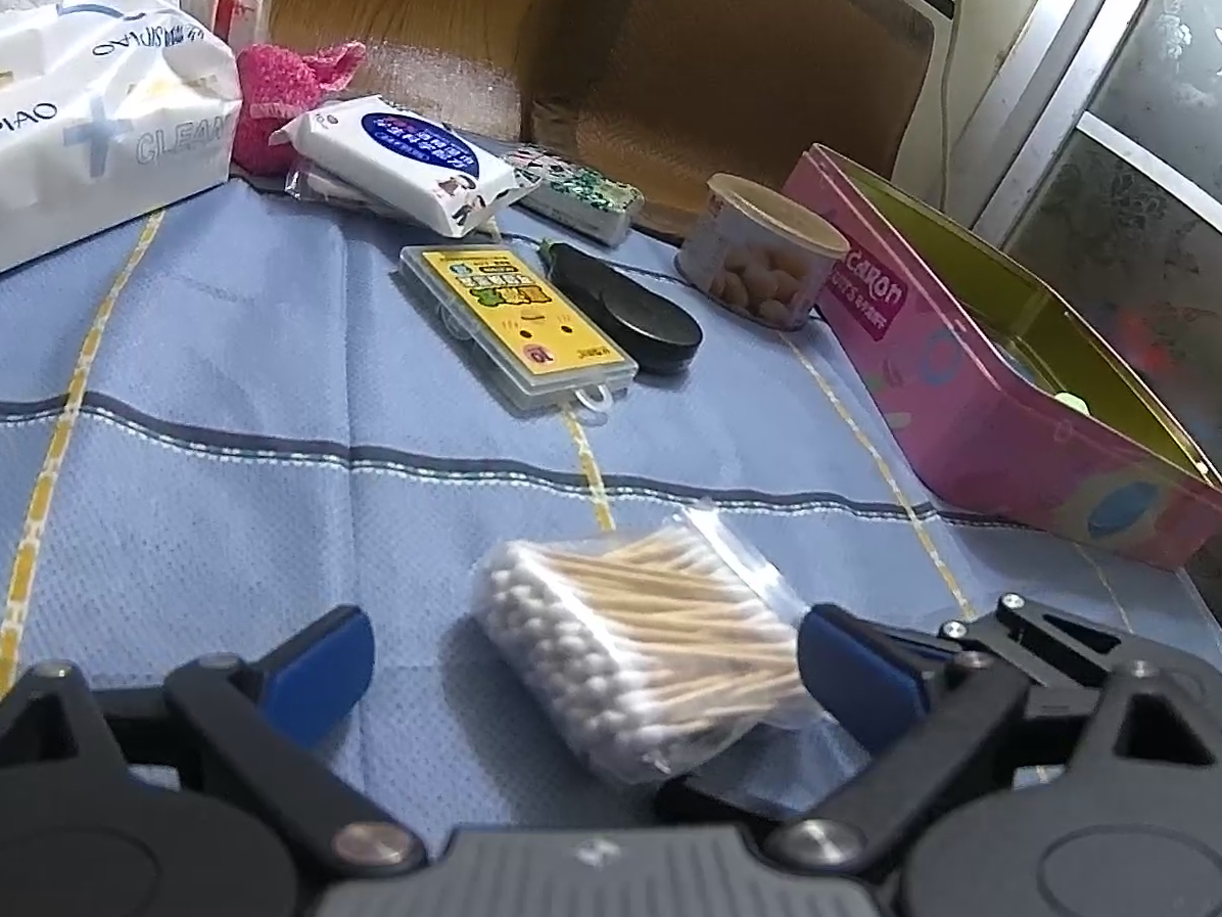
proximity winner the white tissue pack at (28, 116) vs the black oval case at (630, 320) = the white tissue pack
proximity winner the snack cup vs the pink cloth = the pink cloth
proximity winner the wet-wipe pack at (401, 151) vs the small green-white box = the wet-wipe pack
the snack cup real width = 7.8 centimeters
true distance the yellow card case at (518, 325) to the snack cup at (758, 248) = 17.1 centimeters
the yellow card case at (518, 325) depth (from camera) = 28.0 centimeters
